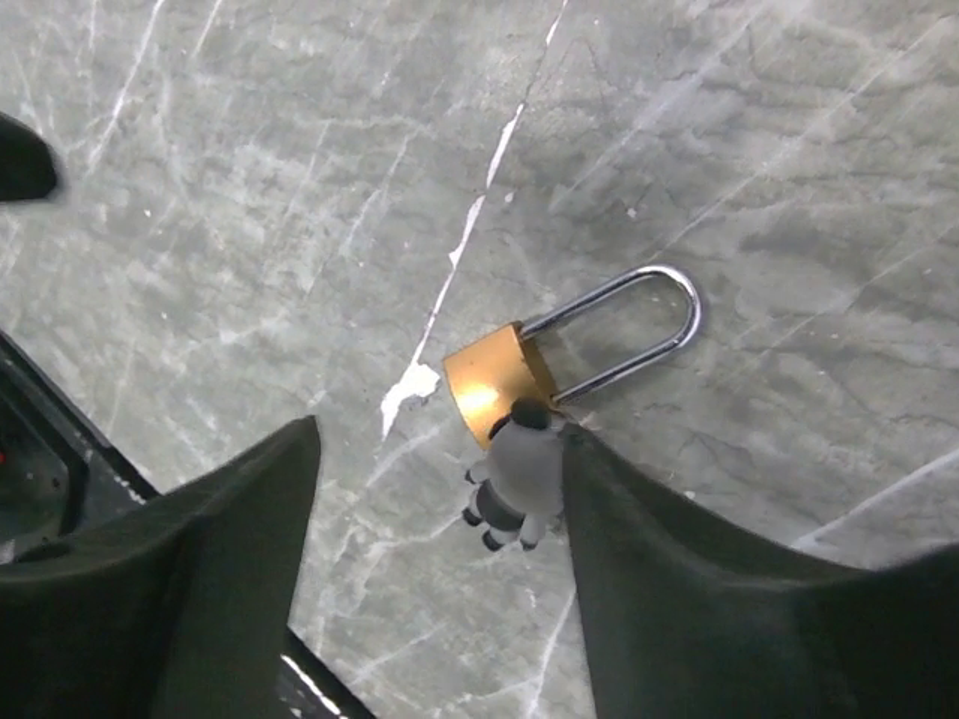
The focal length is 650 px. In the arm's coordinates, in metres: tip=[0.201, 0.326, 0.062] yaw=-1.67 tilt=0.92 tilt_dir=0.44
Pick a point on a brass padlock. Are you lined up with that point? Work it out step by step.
Brass padlock: pixel (495, 370)
Spot straight below the gripper: (499, 416)
Error right in the image ~ -0.006 m
Error up in the image ~ 0.010 m
Image right, in the arm's axes = (cos(yaw), sin(yaw)) = (cos(-1.67), sin(-1.67)) = (-0.099, -0.995)
Image up, in the arm's axes = (-sin(yaw), cos(yaw)) = (0.995, -0.099)
Move = error right * image right + error up * image up = -0.006 * (-0.099, -0.995) + 0.010 * (0.995, -0.099) = (0.011, 0.005) m
Goal = tip + move = (0.201, 0.326) + (0.011, 0.005) = (0.212, 0.331) m
Length of the move = sqrt(0.011**2 + 0.005**2) = 0.012 m
Lined up (within 0.02 m)? 0.012 < 0.02, so yes
